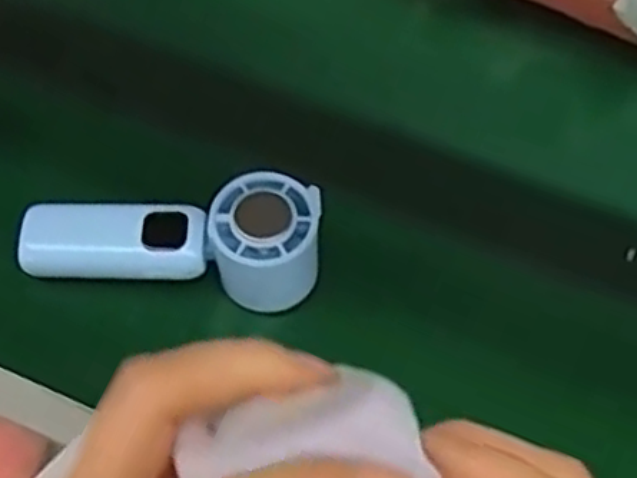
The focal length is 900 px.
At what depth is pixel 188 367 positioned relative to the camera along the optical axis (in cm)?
21.5

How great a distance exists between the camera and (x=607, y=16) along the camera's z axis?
587 mm

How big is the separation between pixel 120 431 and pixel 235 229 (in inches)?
9.46

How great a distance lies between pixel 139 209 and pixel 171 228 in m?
0.021

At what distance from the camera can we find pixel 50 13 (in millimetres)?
844

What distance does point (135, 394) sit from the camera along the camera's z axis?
20.9 cm

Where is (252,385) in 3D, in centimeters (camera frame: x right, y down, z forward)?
(-1.7, 3.6, 22.1)

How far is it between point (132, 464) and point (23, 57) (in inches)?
29.49

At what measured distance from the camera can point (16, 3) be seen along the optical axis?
830 millimetres

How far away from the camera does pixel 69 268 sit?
0.457m

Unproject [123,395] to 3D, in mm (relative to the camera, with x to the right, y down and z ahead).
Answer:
(-47, 38, 210)

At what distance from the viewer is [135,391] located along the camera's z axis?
0.688 feet

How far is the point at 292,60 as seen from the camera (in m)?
0.911

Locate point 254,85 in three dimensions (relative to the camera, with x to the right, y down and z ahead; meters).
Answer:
(-0.068, -0.158, 0.921)

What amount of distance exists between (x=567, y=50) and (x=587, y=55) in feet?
0.047

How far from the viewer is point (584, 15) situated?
59.6 centimetres
